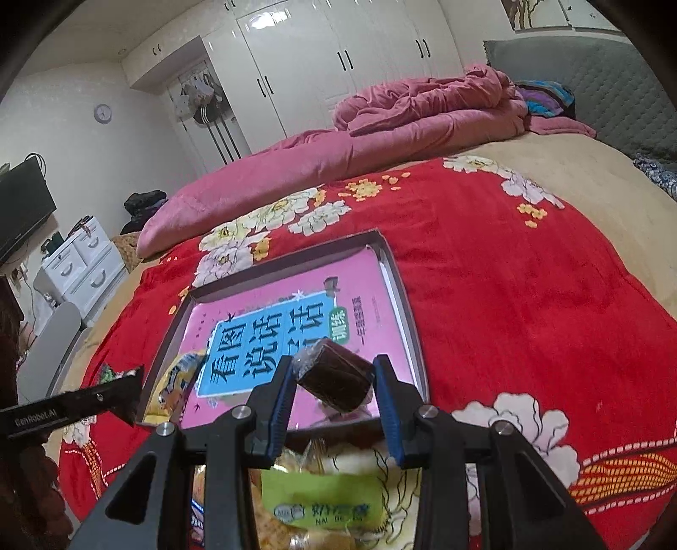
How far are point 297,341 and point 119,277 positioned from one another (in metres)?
1.67

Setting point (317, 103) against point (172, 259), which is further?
point (317, 103)

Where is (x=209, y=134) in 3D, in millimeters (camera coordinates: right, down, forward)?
(-1605, -2057, 2546)

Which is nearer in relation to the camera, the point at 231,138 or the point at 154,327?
the point at 154,327

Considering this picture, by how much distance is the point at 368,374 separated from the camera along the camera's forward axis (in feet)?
0.36

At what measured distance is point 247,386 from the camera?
0.23 metres

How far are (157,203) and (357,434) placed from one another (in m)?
2.42

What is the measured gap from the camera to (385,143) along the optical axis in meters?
0.57

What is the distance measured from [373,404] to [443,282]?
14.0 centimetres

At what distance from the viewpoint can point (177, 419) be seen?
0.22 m

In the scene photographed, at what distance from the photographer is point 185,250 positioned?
58.0 centimetres

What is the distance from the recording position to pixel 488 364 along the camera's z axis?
16.8 cm

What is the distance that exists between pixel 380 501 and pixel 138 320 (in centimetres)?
52.2

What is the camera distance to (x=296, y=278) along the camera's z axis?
0.34 m

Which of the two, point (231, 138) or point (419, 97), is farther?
point (231, 138)

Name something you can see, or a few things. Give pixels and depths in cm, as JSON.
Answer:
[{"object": "green packet", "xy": [326, 504], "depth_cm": 12.0}, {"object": "dark brown wrapped snack", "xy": [334, 377], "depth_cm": 10.6}]

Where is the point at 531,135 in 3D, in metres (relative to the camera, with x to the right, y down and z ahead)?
(0.768, -0.630, 0.649)

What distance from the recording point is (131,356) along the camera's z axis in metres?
0.34
